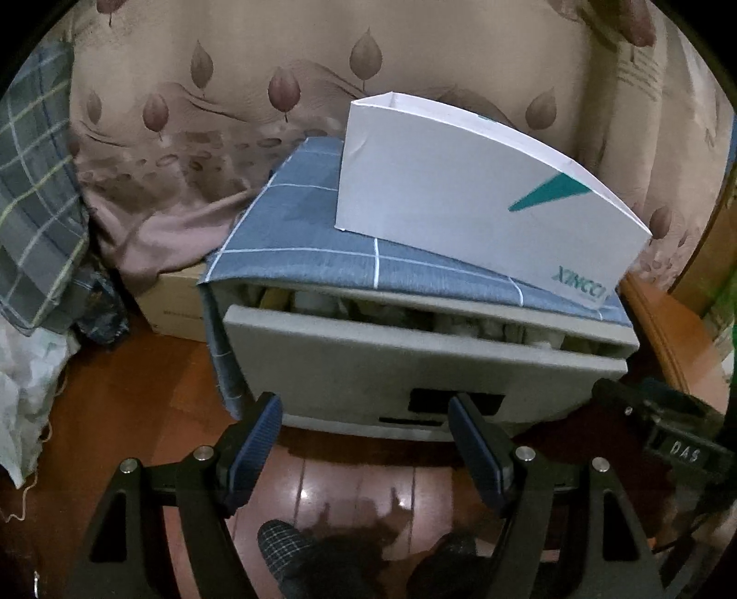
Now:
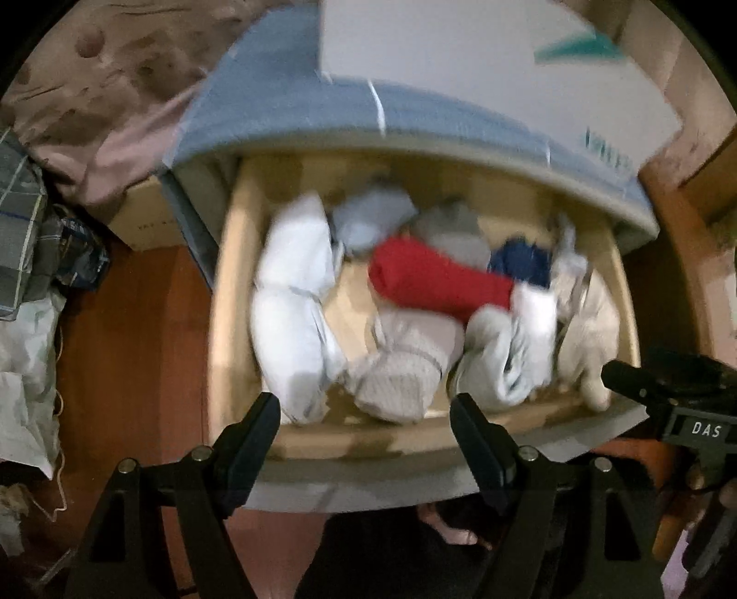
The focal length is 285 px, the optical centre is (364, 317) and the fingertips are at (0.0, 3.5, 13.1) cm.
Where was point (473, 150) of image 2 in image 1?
[452, 301]
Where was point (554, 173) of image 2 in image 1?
[528, 313]
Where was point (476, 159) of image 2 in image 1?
[454, 308]
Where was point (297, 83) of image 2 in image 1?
[317, 228]
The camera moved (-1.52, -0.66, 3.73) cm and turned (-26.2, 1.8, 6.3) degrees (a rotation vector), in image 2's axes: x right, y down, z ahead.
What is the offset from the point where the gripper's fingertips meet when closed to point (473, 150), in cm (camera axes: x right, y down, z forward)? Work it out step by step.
In image 1: (452, 301)
Lens distortion: too large to triangulate
Depth by eye: about 14.8 cm
Right of the camera: about 6.9 cm
Down from the camera: about -10.6 cm
Offset = (right, down, depth) - fingertips = (6.9, -10.6, 14.8) - (0.0, 3.5, 13.1) = (6.9, -14.1, 1.7) cm
Is that point where the fingertips would close? no
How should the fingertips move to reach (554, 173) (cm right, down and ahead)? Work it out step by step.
In image 1: (528, 313)
Lens distortion: too large to triangulate
Depth by eye: about 15.8 cm
Right of the camera: about 14.3 cm
Down from the camera: about -10.9 cm
Offset = (right, down, depth) - fingertips = (14.3, -10.9, 15.8) - (0.0, 3.5, 13.1) = (14.3, -14.4, 2.7) cm
Is that point where the fingertips would close? no
